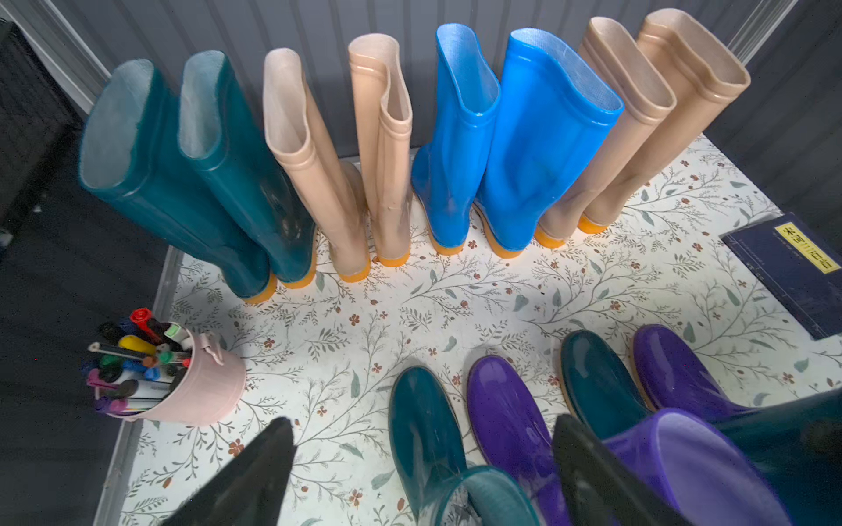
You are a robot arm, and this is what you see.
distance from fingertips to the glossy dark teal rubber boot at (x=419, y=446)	10 inches
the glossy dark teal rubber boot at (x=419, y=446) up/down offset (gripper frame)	9 inches down
